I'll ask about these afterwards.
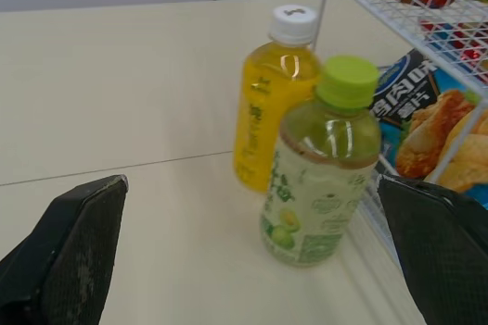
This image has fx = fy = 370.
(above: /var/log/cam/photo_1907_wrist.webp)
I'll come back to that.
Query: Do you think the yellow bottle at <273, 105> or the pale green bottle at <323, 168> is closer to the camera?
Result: the pale green bottle
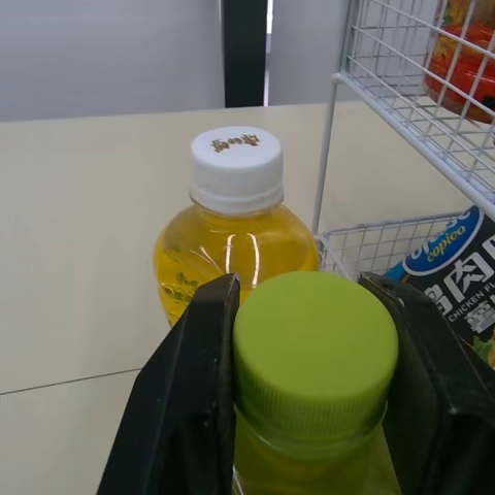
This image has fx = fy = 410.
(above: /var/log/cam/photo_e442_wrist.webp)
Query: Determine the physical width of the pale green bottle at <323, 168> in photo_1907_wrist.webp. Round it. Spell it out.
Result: two inches
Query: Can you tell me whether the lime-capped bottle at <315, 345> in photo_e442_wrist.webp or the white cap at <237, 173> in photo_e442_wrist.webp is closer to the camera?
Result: the lime-capped bottle
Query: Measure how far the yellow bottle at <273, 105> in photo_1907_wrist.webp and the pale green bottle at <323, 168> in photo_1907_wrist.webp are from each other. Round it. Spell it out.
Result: three inches
